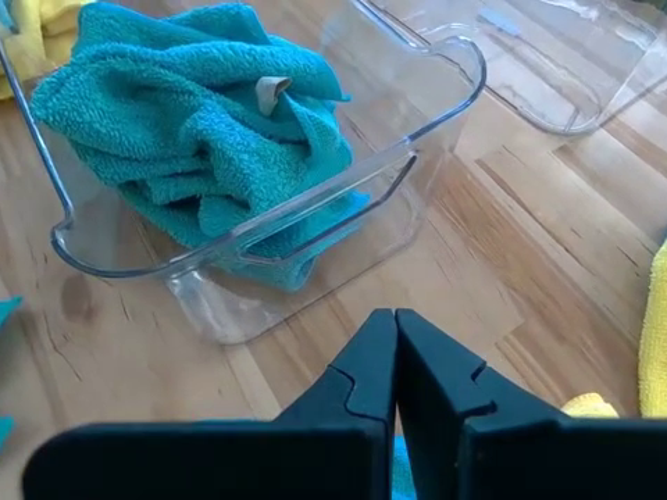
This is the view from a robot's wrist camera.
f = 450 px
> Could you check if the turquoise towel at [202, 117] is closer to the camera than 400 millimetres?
yes
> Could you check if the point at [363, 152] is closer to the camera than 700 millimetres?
yes
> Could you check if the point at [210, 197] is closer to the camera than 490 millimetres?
yes
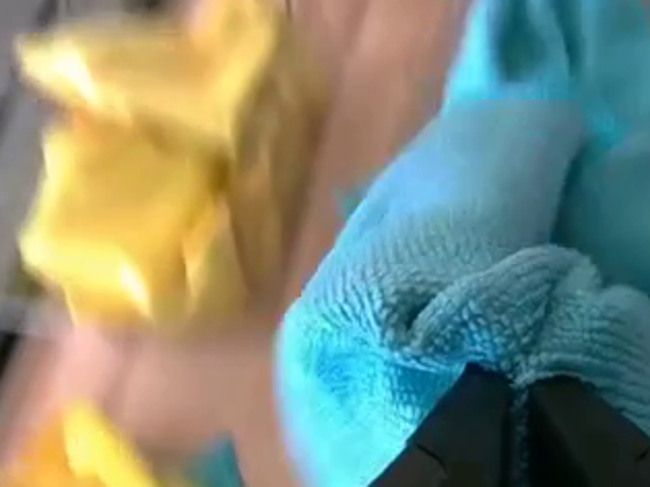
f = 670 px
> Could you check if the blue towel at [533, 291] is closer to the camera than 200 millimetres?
yes
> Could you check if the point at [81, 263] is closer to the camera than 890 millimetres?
yes
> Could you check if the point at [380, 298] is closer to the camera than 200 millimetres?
yes
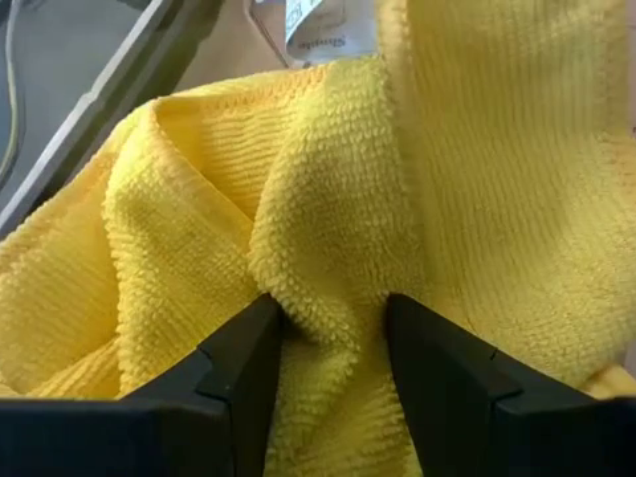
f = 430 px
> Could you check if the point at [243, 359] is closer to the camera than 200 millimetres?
yes
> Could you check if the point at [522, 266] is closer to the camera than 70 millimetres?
no
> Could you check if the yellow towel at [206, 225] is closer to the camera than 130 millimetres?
yes
